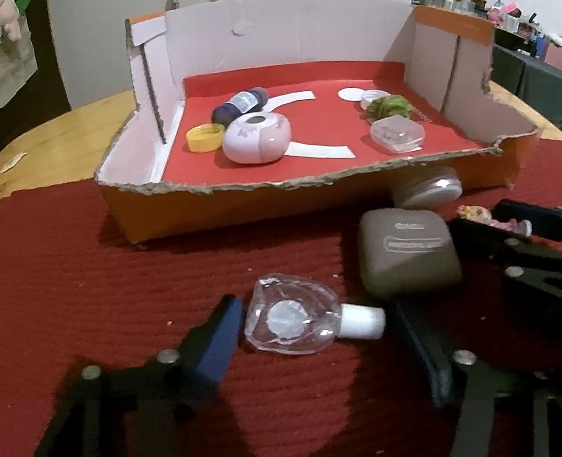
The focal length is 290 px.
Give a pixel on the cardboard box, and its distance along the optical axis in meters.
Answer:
(296, 183), 0.113 meters

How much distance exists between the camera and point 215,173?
0.604ft

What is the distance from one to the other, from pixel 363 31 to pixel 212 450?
0.365 m

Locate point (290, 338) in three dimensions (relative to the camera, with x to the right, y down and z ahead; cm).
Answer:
(0.3, 4.3, 10.7)

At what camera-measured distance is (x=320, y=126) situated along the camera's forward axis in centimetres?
22.9

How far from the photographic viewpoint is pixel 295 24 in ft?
0.801

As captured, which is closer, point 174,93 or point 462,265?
point 462,265

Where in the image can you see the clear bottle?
(290, 318)

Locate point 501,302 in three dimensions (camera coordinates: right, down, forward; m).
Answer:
(0.112, 0.039, 0.111)

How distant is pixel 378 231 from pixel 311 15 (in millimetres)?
252

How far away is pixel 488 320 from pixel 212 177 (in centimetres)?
18.0

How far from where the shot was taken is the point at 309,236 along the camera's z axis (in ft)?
0.494

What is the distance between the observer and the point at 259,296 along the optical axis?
11.4cm

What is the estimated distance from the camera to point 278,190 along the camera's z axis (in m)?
0.117

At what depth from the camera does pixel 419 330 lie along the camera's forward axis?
0.269 ft

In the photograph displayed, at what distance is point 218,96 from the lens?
284 mm

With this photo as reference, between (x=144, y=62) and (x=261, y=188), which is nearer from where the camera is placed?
(x=261, y=188)

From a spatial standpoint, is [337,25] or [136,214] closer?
[136,214]

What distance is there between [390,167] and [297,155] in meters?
0.092
